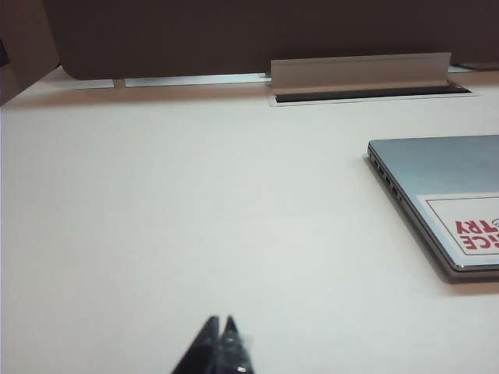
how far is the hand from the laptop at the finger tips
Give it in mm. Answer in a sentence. The laptop is 355 mm away.
